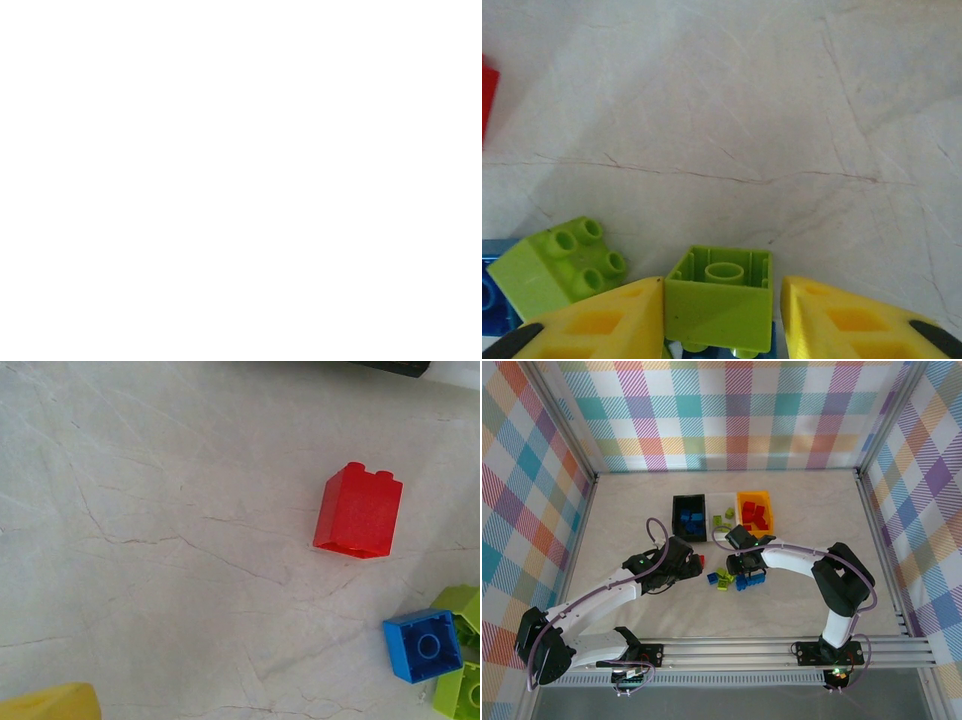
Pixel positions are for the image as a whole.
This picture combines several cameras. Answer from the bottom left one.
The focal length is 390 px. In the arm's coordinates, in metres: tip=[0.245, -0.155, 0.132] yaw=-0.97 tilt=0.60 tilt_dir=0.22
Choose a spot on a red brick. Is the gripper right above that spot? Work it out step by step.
Red brick: at (359, 511)
Spot straight below the gripper: (237, 645)
Offset right in the picture ≈ 0.055 m
Offset up in the picture ≈ 0.066 m
Picture right, in the arm's axes = (cos(yaw), sin(yaw)) = (cos(-0.97), sin(-0.97)) = (0.565, -0.825)
Picture up, in the arm's axes = (-sin(yaw), cos(yaw)) = (0.825, 0.565)
Move = offset right * picture right + offset up * picture up = 0.055 * (0.565, -0.825) + 0.066 * (0.825, 0.565) = (0.086, -0.008) m
New position = tip + move = (0.245, -0.155) + (0.086, -0.008) = (0.331, -0.163) m
Length of the move = sqrt(0.086^2 + (-0.008)^2) = 0.086 m
Lined up (within 0.02 m)? 0.086 >= 0.02, so no
